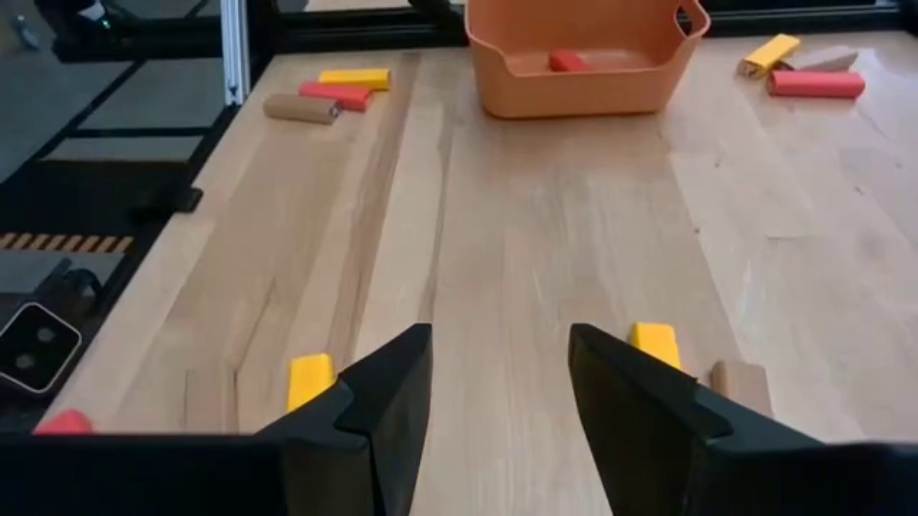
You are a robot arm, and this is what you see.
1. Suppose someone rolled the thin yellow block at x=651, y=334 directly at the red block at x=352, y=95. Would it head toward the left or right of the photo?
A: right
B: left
B: left
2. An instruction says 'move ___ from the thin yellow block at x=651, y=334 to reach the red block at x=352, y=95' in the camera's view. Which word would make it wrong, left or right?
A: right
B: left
A: right
